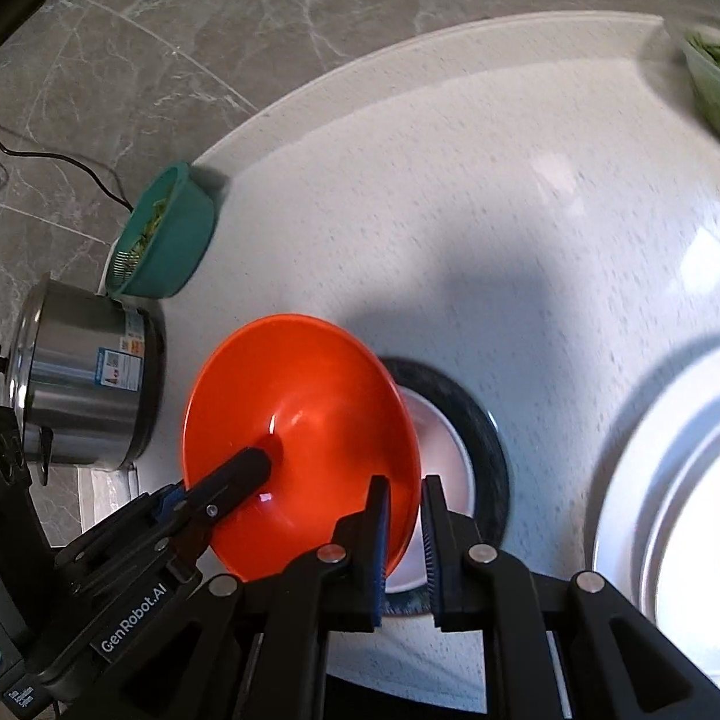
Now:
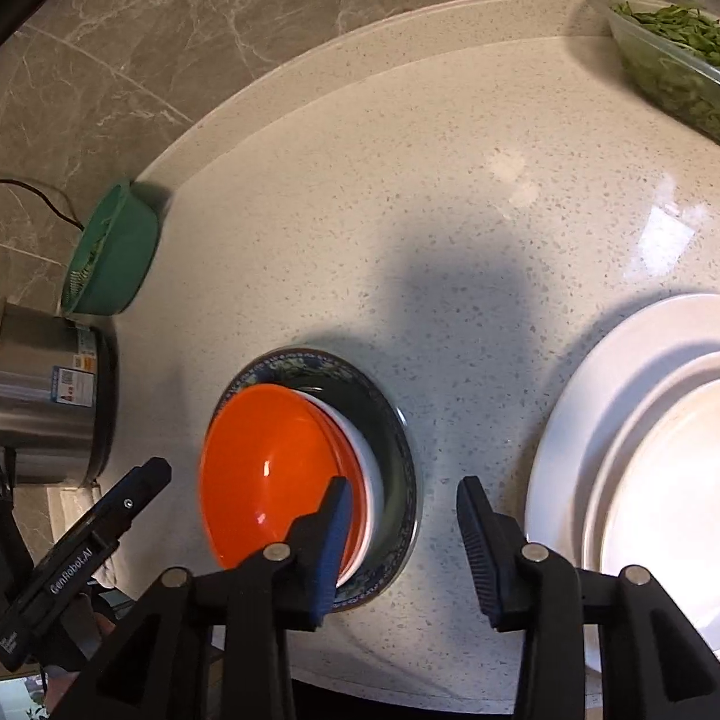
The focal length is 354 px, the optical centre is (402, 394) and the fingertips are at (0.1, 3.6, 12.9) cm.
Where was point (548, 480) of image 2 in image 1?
[616, 507]
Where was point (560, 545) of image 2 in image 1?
[620, 571]
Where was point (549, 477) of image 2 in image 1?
[617, 504]
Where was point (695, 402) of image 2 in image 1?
out of view
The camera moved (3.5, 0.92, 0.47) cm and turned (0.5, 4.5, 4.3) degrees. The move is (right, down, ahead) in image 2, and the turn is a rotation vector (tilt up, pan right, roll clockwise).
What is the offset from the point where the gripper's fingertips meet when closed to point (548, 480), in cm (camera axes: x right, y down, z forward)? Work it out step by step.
Match in image 1: (616, 507)
Lens distortion: too large to triangulate
Depth by eye ~ 16.0 cm
Right of the camera ~ 7.2 cm
Down from the camera ~ 4.2 cm
From the fingertips = (right, down, depth) - fingertips = (7.2, 4.2, 16.0) - (0.1, 3.6, 12.9) = (7.1, 0.6, 3.1) cm
Between the fingers? no
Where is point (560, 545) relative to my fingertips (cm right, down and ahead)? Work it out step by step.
Match in image 1: (620, 571)
Lens distortion: too large to triangulate
Depth by eye ~ 15.8 cm
Right of the camera ~ 8.2 cm
Down from the camera ~ 7.8 cm
From the fingertips = (right, down, depth) - fingertips = (8.2, 7.8, 15.8) - (0.1, 3.6, 12.9) = (8.1, 4.2, 2.9) cm
Between the fingers? no
